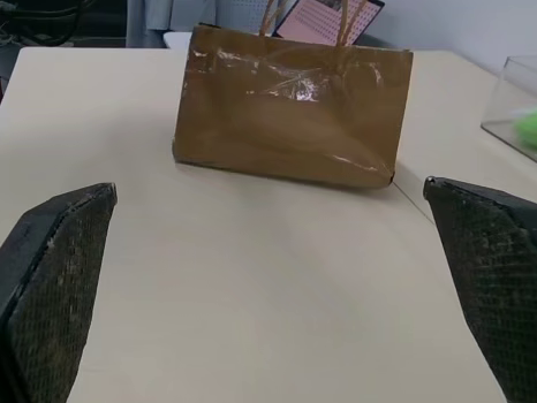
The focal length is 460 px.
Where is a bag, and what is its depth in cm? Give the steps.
Location: (272, 107)
Edges: (193, 36), (410, 71)
Apparent size = √((410 − 193)² + (71 − 36)²) = 220 px
Physical size ≈ 19.6 cm
Distance from the camera = focal length × physical size ÷ apparent size = 460 × 19.6 ÷ 220 = 41.0 cm
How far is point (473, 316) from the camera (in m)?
0.083
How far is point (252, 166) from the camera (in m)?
0.420
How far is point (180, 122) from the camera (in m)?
0.427
